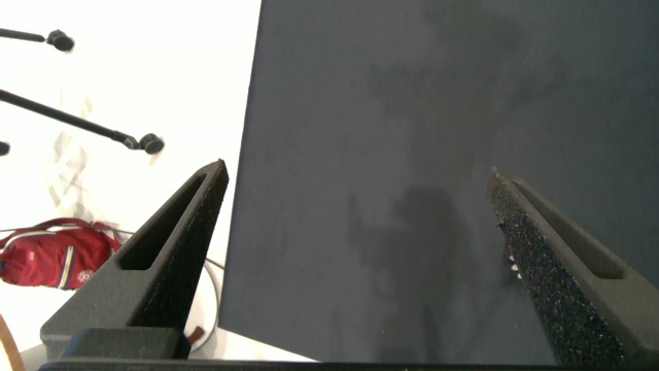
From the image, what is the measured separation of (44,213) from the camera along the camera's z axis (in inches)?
64.24

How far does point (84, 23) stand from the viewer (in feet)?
5.044

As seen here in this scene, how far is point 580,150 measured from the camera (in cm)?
33.5

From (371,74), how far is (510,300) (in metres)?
0.295

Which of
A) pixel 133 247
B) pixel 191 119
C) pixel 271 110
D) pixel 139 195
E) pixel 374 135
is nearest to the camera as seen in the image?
pixel 133 247

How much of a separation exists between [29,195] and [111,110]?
68.1cm

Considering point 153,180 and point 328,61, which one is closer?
point 328,61

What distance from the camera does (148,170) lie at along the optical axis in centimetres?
143.1

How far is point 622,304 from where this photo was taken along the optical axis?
0.071m

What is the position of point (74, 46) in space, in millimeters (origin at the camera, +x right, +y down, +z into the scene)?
(-1200, -652, 1559)

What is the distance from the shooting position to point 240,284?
44.7cm

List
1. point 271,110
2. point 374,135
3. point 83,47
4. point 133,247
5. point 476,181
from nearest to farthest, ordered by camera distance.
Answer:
point 133,247, point 476,181, point 374,135, point 271,110, point 83,47

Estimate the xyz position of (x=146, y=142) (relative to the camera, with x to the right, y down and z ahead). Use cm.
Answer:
(-76.3, -17.7, 138.8)

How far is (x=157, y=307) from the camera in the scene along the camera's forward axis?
76 millimetres

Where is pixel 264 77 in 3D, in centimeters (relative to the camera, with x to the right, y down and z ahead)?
(-8.5, -14.0, 43.5)

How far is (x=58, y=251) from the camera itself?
1421mm

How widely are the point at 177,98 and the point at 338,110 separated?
1190mm

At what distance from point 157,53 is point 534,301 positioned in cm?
164.2

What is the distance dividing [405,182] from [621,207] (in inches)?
8.27

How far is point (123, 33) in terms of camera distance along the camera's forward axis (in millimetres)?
1465

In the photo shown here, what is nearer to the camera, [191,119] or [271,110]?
[271,110]

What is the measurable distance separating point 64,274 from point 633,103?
1888mm
